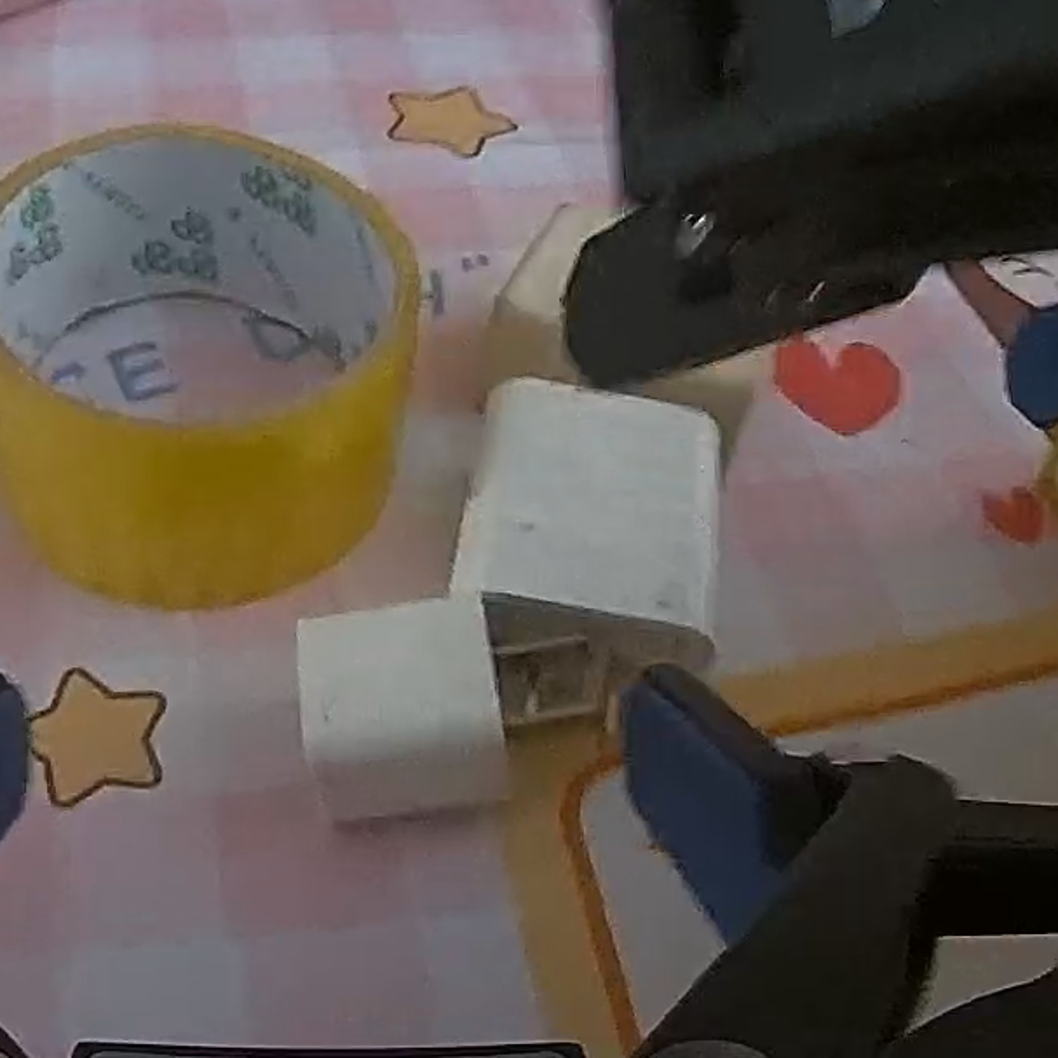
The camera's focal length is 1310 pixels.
**Question:** Is the arm more likely to bump nearby things while moving the yellow tape roll @ (140, 509) than while moving the small white cube @ (401, 720)?
**Answer:** yes

**Question:** If an object at the centre and the yellow tape roll @ (140, 509) were listed from left to right, would the yellow tape roll @ (140, 509) be listed after or before the centre object?
**Answer:** before

**Question:** If the photo is cropped starting at the upper edge, would the small white cube @ (401, 720) be removed before the yellow tape roll @ (140, 509)?
**Answer:** no

**Question:** If someone looked at this image through the back of the sheet, on which side of the yellow tape roll @ (140, 509) would they see the small white cube @ (401, 720), right or left?
**Answer:** left

**Question:** The left gripper takes the yellow tape roll @ (140, 509) and the right gripper takes the small white cube @ (401, 720), both held across their width. Which gripper is closed further, left arm or right arm?
**Answer:** right arm

